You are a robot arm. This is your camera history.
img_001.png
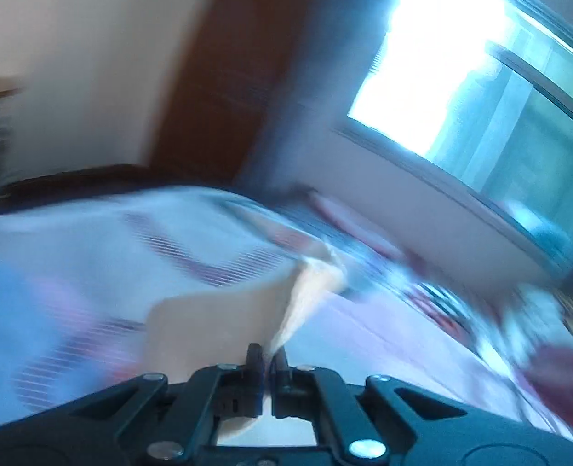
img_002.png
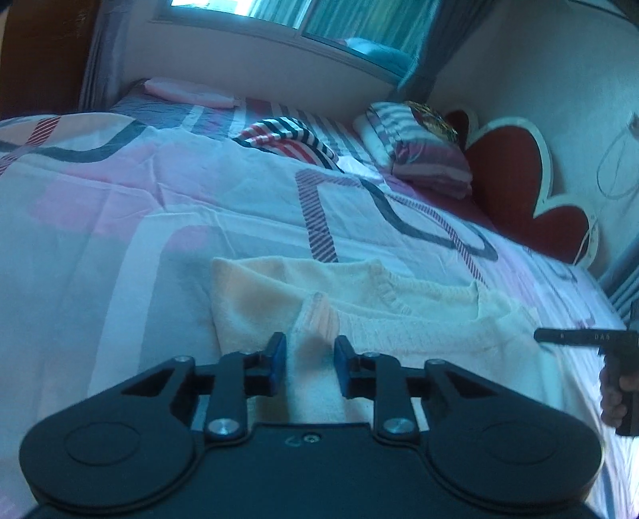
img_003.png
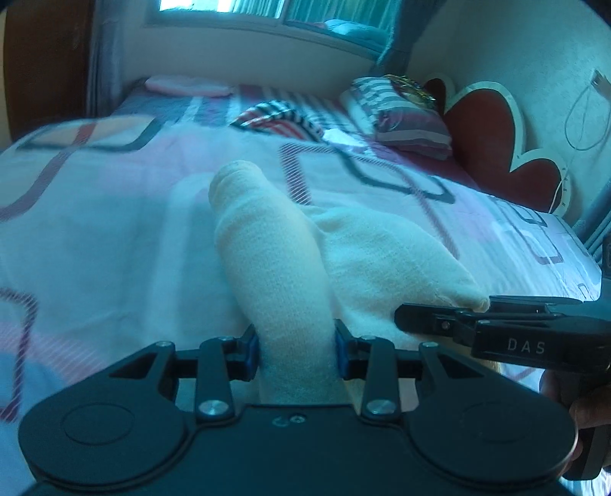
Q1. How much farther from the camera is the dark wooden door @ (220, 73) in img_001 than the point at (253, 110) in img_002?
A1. 67 cm.

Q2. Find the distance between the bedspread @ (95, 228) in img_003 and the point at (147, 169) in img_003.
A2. 12 cm.

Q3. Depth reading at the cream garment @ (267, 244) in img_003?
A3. 15 cm.

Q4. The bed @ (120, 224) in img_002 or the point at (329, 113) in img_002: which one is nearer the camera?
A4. The bed @ (120, 224) in img_002.

